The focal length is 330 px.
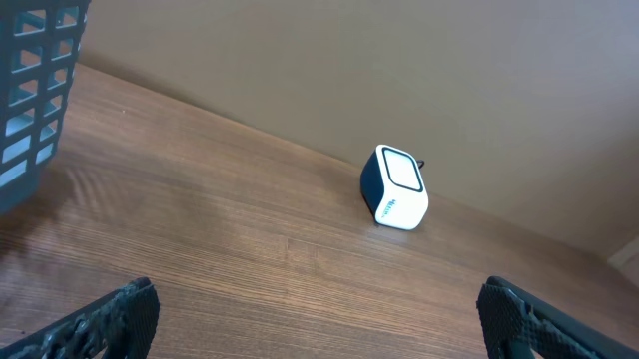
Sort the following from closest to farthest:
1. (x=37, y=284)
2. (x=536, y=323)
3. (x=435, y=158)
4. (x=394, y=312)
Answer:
(x=536, y=323)
(x=37, y=284)
(x=394, y=312)
(x=435, y=158)

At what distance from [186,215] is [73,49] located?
0.585ft

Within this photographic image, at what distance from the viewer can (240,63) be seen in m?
0.552

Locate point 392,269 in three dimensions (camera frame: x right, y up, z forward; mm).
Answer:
(96, -119, 433)

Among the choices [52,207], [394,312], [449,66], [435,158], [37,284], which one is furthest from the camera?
[435,158]

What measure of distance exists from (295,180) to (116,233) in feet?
0.879

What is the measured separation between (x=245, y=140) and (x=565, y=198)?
747 millimetres

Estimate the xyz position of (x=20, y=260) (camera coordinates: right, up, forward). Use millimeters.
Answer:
(-222, -59, 237)

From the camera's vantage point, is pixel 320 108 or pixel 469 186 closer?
pixel 320 108

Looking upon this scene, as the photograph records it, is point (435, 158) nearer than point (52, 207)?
No

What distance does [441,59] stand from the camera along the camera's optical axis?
567mm

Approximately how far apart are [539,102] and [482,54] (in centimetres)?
16.6

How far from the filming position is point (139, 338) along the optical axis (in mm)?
86

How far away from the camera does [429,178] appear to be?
70.3cm

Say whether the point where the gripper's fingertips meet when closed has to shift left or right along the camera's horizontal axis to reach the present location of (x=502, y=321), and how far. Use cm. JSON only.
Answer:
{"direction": "right", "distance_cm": 4.8}

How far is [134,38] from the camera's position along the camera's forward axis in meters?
0.520

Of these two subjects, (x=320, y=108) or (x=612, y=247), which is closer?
(x=320, y=108)

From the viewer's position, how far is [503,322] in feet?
0.273

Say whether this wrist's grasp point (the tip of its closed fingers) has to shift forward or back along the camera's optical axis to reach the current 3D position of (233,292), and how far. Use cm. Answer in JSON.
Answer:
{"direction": "forward", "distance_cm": 20.1}

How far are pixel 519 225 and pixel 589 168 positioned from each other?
19.4 cm

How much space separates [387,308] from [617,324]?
0.546m

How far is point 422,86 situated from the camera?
0.592 m

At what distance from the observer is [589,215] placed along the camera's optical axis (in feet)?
2.600

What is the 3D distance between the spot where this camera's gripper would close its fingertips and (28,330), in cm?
22.6

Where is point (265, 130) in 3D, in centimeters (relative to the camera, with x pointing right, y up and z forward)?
(-10.6, 9.6, 61.9)

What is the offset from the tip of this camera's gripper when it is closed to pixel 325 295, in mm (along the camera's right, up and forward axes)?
(7, -88, 248)

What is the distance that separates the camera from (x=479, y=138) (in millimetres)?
657
